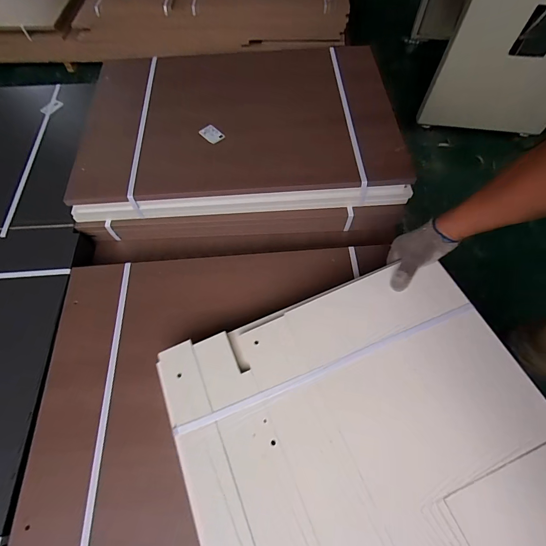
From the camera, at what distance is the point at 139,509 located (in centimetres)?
51.7

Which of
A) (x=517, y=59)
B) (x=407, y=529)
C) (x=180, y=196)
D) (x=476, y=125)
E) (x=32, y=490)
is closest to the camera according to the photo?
(x=407, y=529)

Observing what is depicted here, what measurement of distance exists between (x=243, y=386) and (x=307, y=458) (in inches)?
5.56

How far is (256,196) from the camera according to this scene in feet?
2.46

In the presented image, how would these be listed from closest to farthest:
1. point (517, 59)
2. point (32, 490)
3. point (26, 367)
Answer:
point (32, 490) → point (26, 367) → point (517, 59)

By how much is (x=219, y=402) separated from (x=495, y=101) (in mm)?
1745

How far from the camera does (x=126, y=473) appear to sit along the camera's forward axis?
535 millimetres

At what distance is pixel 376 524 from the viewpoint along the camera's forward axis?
429 millimetres

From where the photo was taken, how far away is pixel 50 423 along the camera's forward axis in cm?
57.5

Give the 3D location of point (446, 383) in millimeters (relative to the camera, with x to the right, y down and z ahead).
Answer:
(268, 171, 498)

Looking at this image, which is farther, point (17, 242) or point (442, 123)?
point (442, 123)

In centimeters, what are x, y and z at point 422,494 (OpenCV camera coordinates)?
(20.4, 30.2, 44.0)

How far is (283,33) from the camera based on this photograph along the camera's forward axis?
71.06 inches

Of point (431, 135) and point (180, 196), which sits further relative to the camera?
point (431, 135)

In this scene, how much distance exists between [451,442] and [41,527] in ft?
2.13

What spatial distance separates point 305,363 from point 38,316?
53.7 cm

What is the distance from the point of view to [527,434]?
0.46 m

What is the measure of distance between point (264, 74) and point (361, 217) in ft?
1.75

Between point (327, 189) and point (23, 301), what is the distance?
0.70m

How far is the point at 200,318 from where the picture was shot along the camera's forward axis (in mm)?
664

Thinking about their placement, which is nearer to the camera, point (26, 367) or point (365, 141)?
point (26, 367)

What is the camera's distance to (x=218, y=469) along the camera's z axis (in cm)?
47.2

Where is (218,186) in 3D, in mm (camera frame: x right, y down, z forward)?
(-122, -195, 725)
